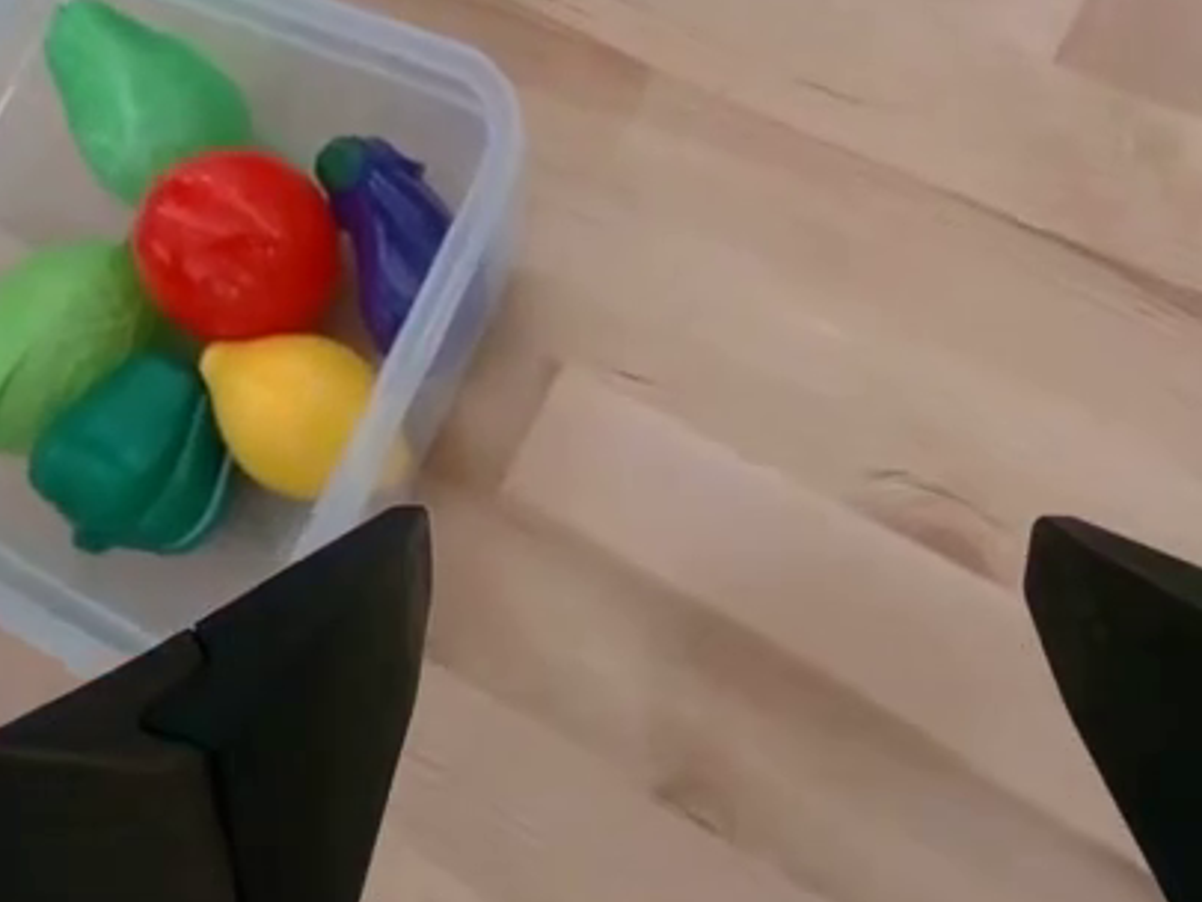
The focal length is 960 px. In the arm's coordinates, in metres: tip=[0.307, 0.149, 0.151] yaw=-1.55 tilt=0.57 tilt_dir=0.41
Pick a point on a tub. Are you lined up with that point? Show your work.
Tub: pixel (135, 280)
Spot straight below the gripper: (812, 550)
Error right in the picture ≈ -0.184 m
Error up in the picture ≈ 0.076 m
Picture right, in the arm's axes = (cos(yaw), sin(yaw)) = (cos(-1.55), sin(-1.55)) = (0.021, -1.000)
Picture up, in the arm's axes = (-sin(yaw), cos(yaw)) = (1.000, 0.021)
Move = error right × picture right + error up × picture up = -0.184 × (0.021, -1.000) + 0.076 × (1.000, 0.021) = (0.072, 0.186) m
New position = tip + move = (0.307, 0.149) + (0.072, 0.186) = (0.379, 0.335) m
Distance to move = √(0.072² + 0.186²) = 0.199 m
Lined up (within 0.02 m)? 0.199 ≥ 0.02, so no
